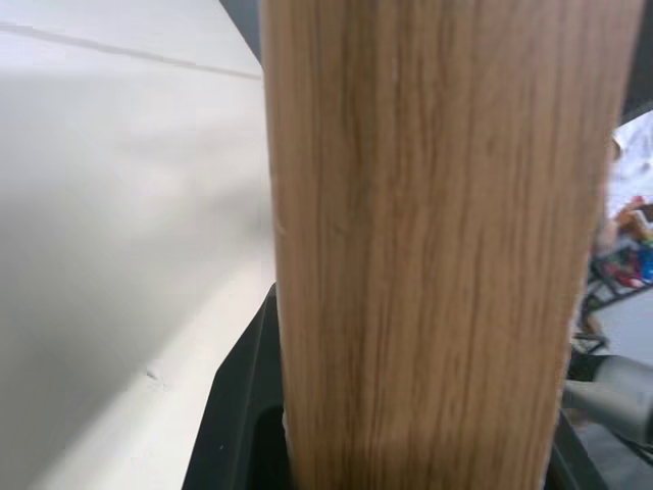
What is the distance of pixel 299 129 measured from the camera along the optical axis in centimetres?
5.1

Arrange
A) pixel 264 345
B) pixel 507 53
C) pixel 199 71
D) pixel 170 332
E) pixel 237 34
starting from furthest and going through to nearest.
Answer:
pixel 237 34, pixel 199 71, pixel 170 332, pixel 264 345, pixel 507 53

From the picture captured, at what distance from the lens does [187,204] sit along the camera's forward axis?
29.9cm

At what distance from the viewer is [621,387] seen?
1.223ft

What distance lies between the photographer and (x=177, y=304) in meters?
0.246

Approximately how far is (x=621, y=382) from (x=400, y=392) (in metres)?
0.432

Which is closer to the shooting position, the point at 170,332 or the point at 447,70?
the point at 447,70

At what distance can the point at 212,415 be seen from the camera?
0.062 meters

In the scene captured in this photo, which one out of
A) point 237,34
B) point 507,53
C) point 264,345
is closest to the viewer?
point 507,53

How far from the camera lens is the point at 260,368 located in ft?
0.221

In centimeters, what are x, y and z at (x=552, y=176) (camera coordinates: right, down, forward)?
(2.9, -0.9, 5.1)

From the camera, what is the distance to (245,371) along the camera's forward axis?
0.068 m

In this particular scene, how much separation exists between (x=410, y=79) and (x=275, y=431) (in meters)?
0.054

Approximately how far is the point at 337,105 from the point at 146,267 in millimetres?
225

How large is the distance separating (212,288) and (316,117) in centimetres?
24.3

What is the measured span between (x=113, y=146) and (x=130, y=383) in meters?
0.162

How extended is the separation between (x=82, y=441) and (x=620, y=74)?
0.215 m

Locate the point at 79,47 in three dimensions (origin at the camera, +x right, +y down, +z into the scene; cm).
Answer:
(-18.6, -15.0, 29.8)

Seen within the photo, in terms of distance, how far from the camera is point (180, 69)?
15.53 inches

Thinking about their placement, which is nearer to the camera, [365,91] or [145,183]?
[365,91]

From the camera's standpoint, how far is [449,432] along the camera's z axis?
2.30 inches

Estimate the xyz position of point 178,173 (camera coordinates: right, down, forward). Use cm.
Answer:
(-11.5, -5.7, 31.0)
